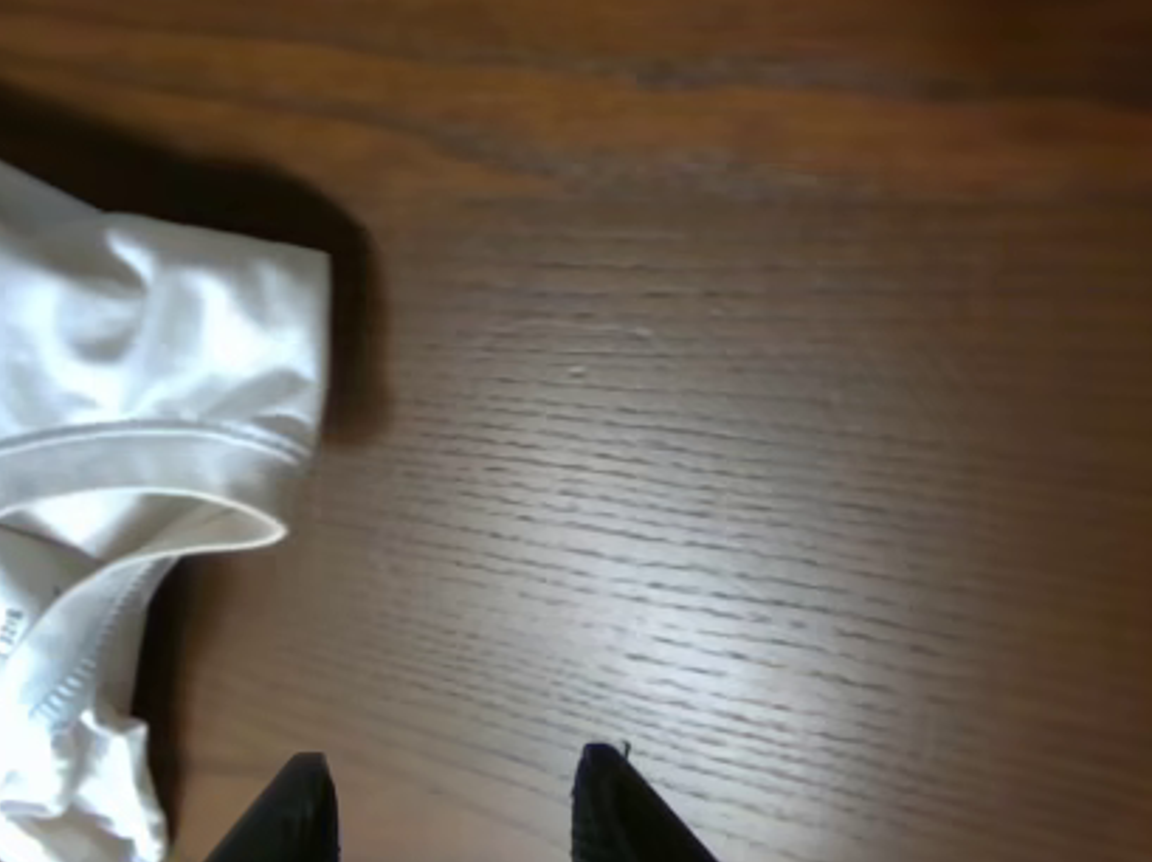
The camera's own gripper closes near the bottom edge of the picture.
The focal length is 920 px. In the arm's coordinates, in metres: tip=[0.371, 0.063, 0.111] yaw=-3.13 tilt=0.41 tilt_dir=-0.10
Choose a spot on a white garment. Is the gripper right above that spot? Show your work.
White garment: pixel (21, 364)
Going straight down, the gripper lands at: (676, 454)
Error right in the image ≈ -0.149 m
Error up in the image ≈ 0.014 m
Image right, in the arm's axes = (cos(yaw), sin(yaw)) = (cos(-3.13), sin(-3.13)) = (-1.000, -0.012)
Image up, in the arm's axes = (-sin(yaw), cos(yaw)) = (0.012, -1.000)
Move = error right · image right + error up · image up = -0.149 · (-1.000, -0.012) + 0.014 · (0.012, -1.000) = (0.149, -0.012) m
Goal = tip + move = (0.371, 0.063) + (0.149, -0.012) = (0.520, 0.051) m
Distance to move = √(0.149² + (-0.012)²) = 0.149 m
Lined up (within 0.02 m)? 0.149 ≥ 0.02, so no
